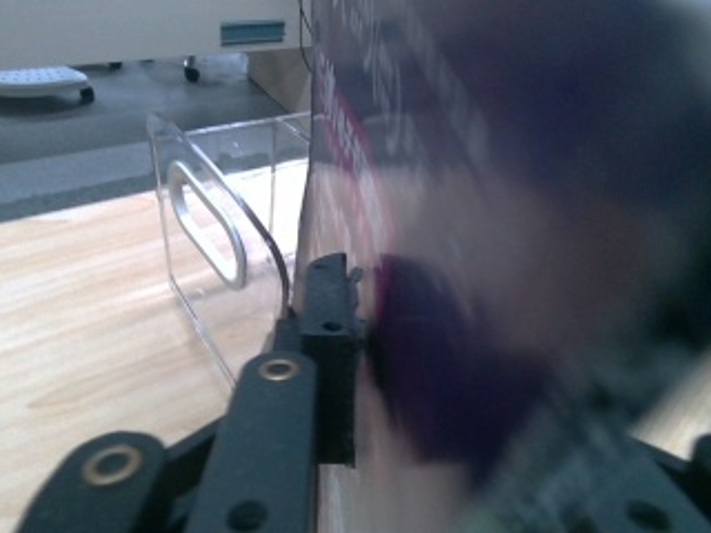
<question>Calculate the distance from point (283,32) to point (227,380). Answer in cm. Leave out the unit.</question>
<answer>151.7</answer>
<question>Calculate the distance from point (63,369) to point (267,278). Answer in cm. Leave out the unit.</question>
<answer>17.5</answer>
<question>Calculate the distance from point (14,152) to point (3,418). Answer in cm. Leave out the unit.</question>
<answer>156.2</answer>
<question>Tell me the distance from the viewpoint to point (267,278). Answer in cm. Leave out the unit.</question>
<answer>20.1</answer>
<question>Which is closer: point (227,380), point (283,32)?</question>
<answer>point (227,380)</answer>
<question>Given 39 centimetres, is point (3,418) nearer the camera than that?</question>
<answer>Yes.</answer>
<question>What distance is point (89,158) from the camera at (cm)? Leave out the unit.</question>
<answer>150.4</answer>
<question>Quick one: depth of point (14,152) (cm)? Leave out the unit.</question>
<answer>146.0</answer>
